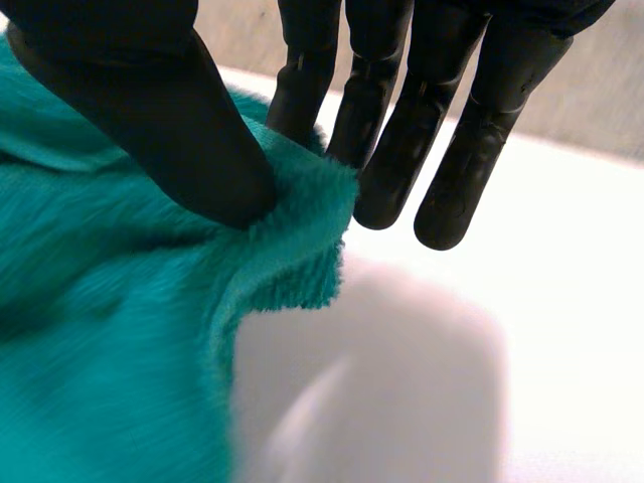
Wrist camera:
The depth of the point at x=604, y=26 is 19in.
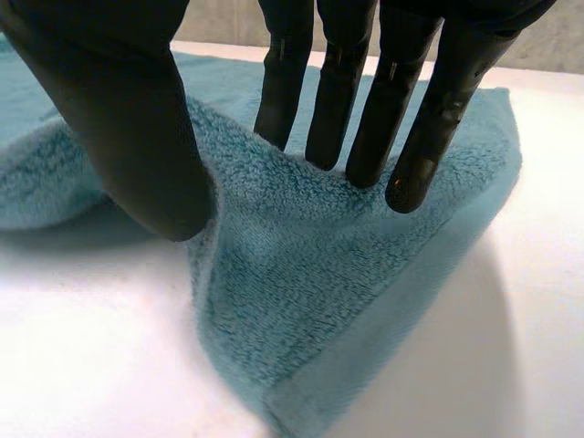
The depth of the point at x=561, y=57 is 21in.
